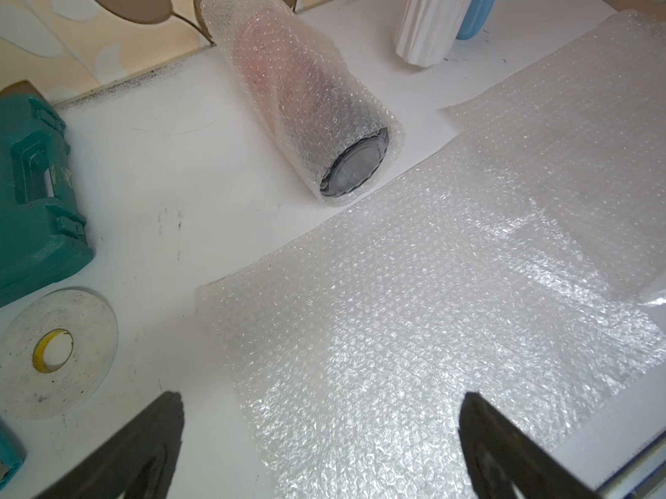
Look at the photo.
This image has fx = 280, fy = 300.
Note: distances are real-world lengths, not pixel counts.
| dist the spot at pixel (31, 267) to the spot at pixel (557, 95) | 69 cm |
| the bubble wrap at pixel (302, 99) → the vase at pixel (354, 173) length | 9 cm |
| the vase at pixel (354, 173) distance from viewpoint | 32 cm |
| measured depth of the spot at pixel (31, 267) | 27 cm |
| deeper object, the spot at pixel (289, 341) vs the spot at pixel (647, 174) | the spot at pixel (647, 174) |
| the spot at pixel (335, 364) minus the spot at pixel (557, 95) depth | -13 cm |
